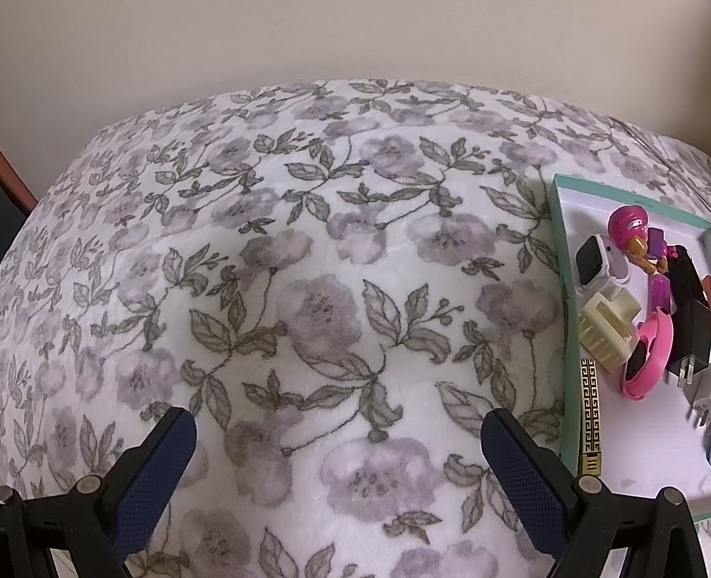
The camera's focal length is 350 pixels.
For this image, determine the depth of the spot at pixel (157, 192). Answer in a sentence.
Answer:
Its depth is about 0.400 metres.
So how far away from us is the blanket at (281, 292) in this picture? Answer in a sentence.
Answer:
I'd estimate 0.285 metres.
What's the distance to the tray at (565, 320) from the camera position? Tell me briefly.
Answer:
Maybe 0.232 metres.
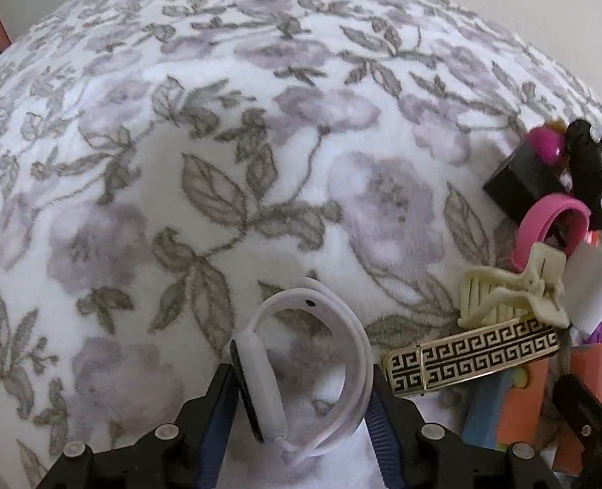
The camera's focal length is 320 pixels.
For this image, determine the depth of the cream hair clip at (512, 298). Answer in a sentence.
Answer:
Its depth is about 0.113 metres.
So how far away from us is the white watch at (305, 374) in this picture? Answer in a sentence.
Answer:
I'd estimate 0.131 metres.
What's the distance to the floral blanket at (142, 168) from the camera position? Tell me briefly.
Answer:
Maybe 0.172 metres.
